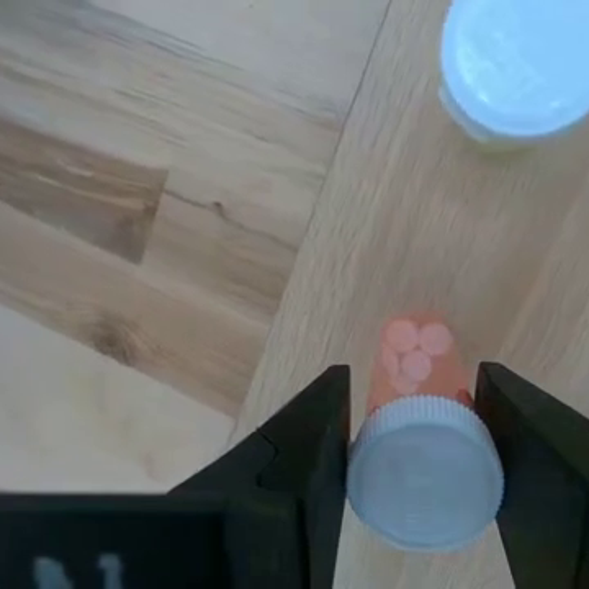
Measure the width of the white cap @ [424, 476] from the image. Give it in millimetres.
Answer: About 24 mm across.
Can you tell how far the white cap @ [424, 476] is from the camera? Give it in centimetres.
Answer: The depth is 8.6 cm.
